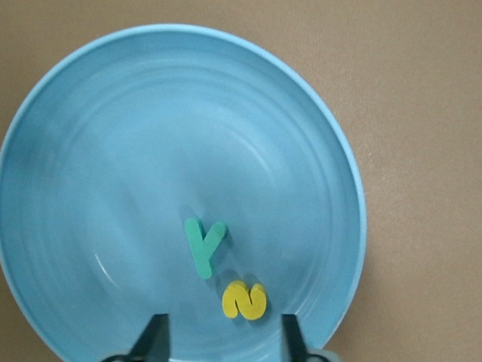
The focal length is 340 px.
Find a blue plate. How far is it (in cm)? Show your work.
Pixel: (138, 147)
Edge pixels: (5, 137), (355, 290)
Apparent size = √((355 − 5)² + (290 − 137)²) = 382 px
Actual size ≈ 19.5 cm
Distance from the camera = focal length × actual size ÷ apparent size = 340 × 19.5 ÷ 382 = 17.4 cm
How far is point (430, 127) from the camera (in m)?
0.173
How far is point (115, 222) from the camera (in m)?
0.195
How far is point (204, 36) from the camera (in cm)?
15.9
